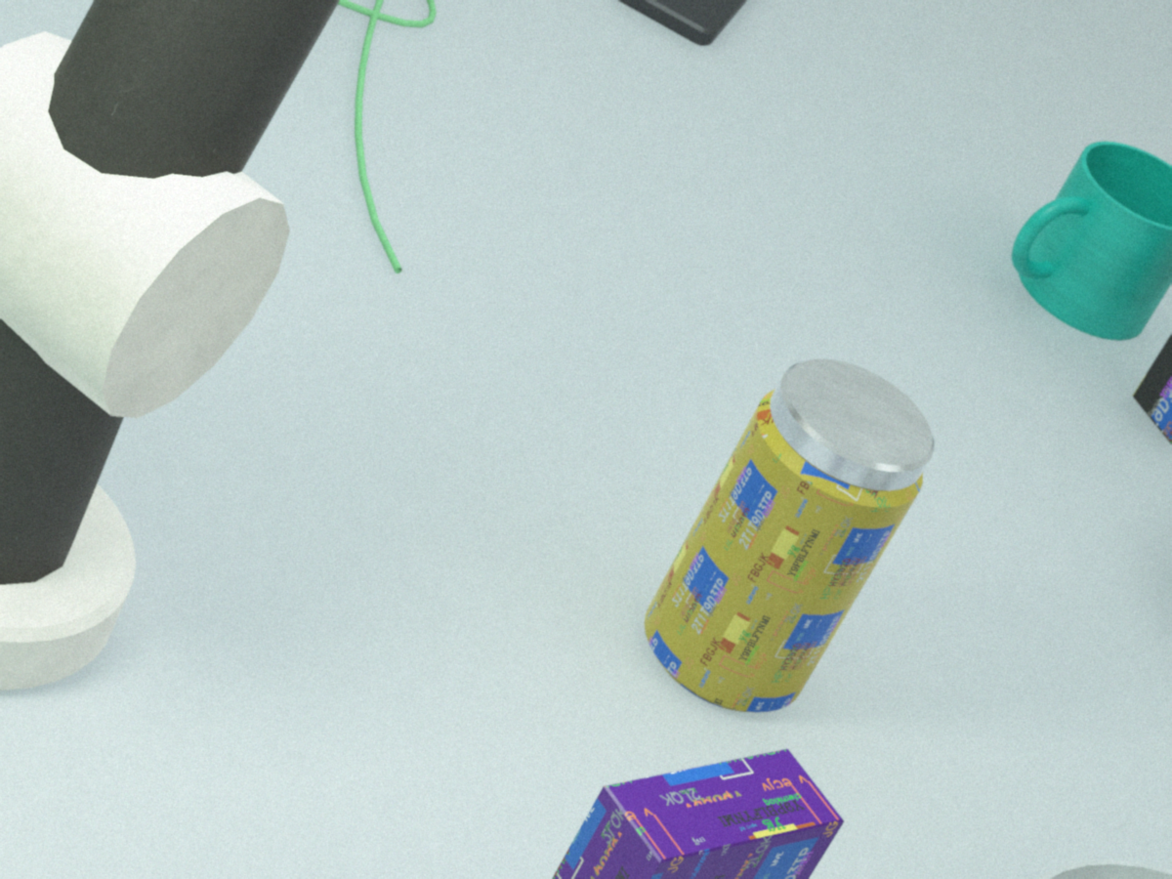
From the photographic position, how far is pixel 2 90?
1.243 m

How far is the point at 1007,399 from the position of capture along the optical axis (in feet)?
5.987

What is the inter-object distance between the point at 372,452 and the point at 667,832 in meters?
0.443

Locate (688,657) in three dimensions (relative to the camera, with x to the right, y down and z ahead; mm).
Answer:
(46, 98, 1502)

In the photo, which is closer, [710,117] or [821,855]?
[821,855]

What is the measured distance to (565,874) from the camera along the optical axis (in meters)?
1.186

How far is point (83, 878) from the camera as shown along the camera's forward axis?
127.9 centimetres

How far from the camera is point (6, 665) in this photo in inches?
52.24

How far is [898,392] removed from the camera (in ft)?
4.867

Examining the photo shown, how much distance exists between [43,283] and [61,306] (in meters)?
0.011

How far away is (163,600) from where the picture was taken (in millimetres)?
1422

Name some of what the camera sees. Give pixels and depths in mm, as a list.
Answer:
- mug [1102,243]: 1885 mm

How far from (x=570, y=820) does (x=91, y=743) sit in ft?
0.693

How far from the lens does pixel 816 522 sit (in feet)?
4.741

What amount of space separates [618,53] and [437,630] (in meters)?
0.575

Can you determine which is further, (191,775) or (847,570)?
(847,570)

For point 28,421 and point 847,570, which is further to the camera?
point 847,570

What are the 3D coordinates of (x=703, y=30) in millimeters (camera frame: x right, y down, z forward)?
(70, -245, 1995)
